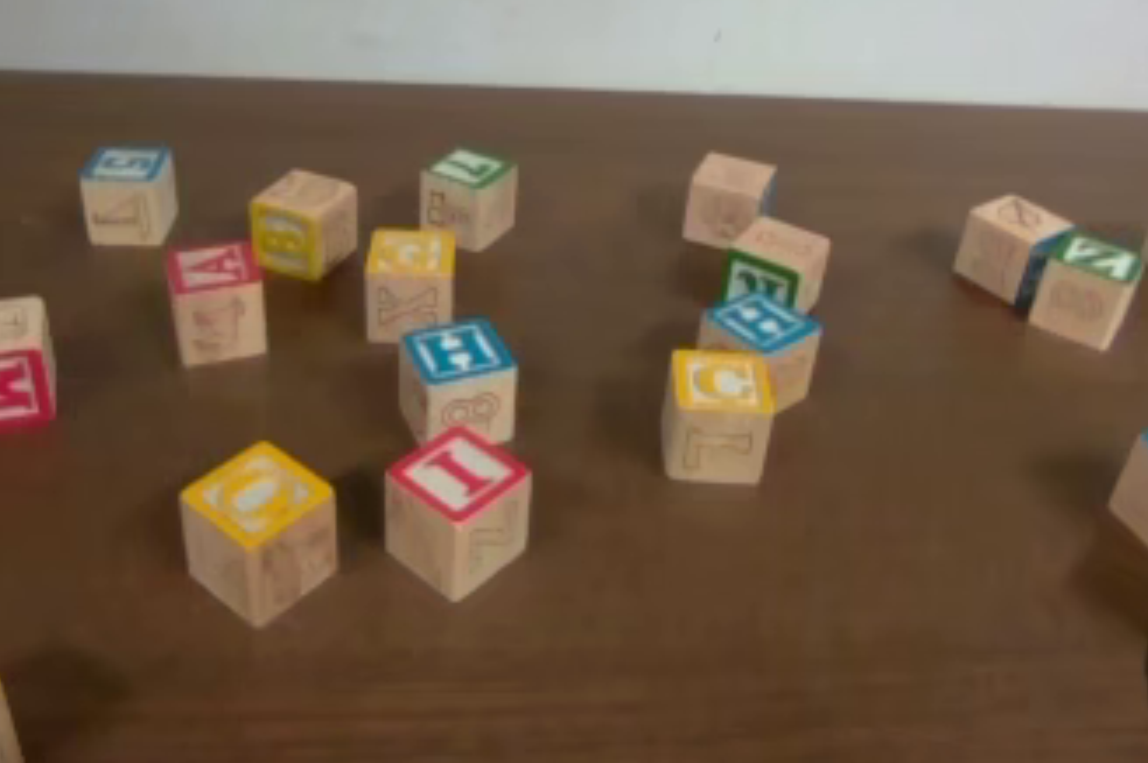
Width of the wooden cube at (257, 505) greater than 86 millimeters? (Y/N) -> N
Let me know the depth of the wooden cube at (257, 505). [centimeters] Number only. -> 30.2
